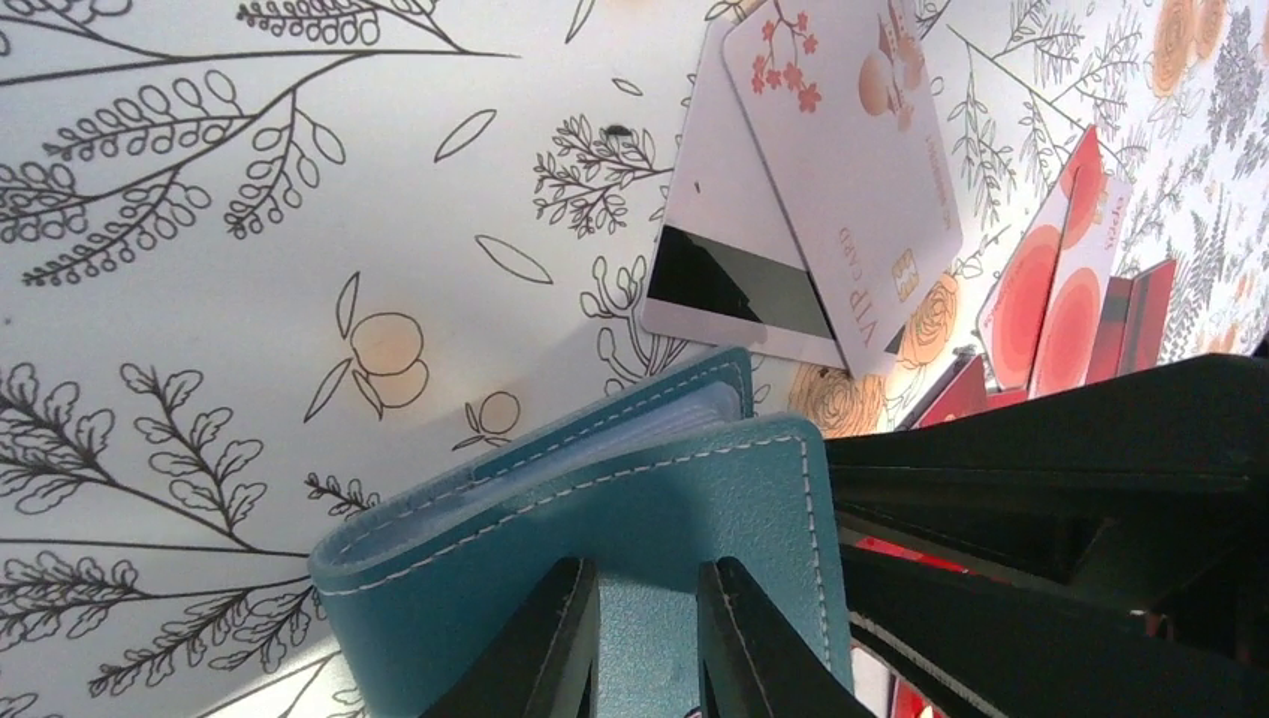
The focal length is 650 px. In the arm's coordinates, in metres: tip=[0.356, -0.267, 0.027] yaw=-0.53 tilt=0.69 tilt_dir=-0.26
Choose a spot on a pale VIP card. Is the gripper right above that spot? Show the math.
Pale VIP card: at (826, 60)
Going straight down, the gripper lands at: (649, 591)
Error right in the image ~ 0.061 m
Error up in the image ~ 0.080 m
Image right, in the arm's axes = (cos(yaw), sin(yaw)) = (cos(-0.53), sin(-0.53)) = (0.863, -0.506)
Image up, in the arm's axes = (-sin(yaw), cos(yaw)) = (0.506, 0.863)
Move = error right * image right + error up * image up = 0.061 * (0.863, -0.506) + 0.080 * (0.506, 0.863) = (0.093, 0.038) m
Goal = tip + move = (0.356, -0.267) + (0.093, 0.038) = (0.449, -0.229) m
Length of the move = sqrt(0.093**2 + 0.038**2) = 0.100 m
Lined up (within 0.02 m)? 0.100 >= 0.02, so no
